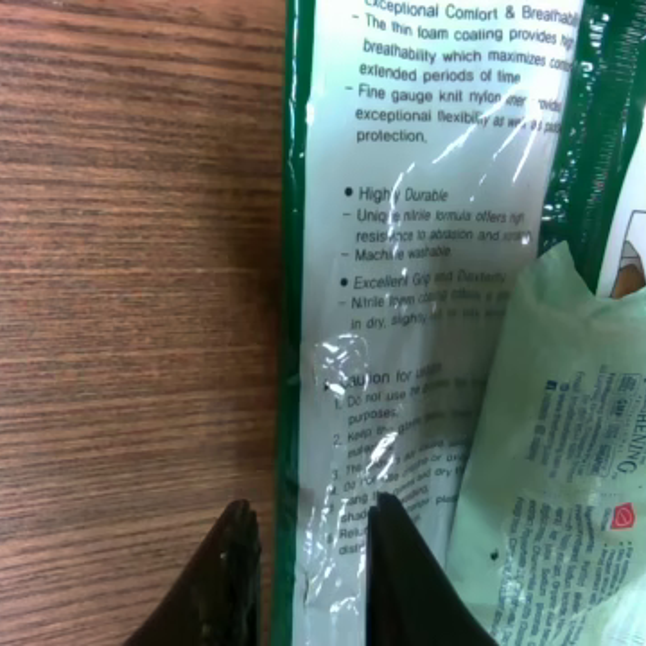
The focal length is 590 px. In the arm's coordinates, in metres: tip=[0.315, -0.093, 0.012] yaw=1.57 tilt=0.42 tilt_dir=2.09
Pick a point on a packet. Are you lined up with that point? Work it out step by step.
Packet: pixel (427, 81)
Spot straight below the gripper: (271, 469)
Offset right in the image ≈ 0.026 m
Offset up in the image ≈ 0.071 m
Image right, in the arm's axes = (cos(yaw), sin(yaw)) = (cos(1.57), sin(1.57)) = (0.001, 1.000)
Image up, in the arm's axes = (-sin(yaw), cos(yaw)) = (-1.000, 0.001)
Move = offset right × image right + offset up × image up = 0.026 × (0.001, 1.000) + 0.071 × (-1.000, 0.001) = (-0.071, 0.026) m
Target = tip + move = (0.315, -0.093) + (-0.071, 0.026) = (0.244, -0.067) m
Length of the move = √((-0.071)² + 0.026²) = 0.076 m
Lined up (within 0.02 m)? 0.076 ≥ 0.02, so no
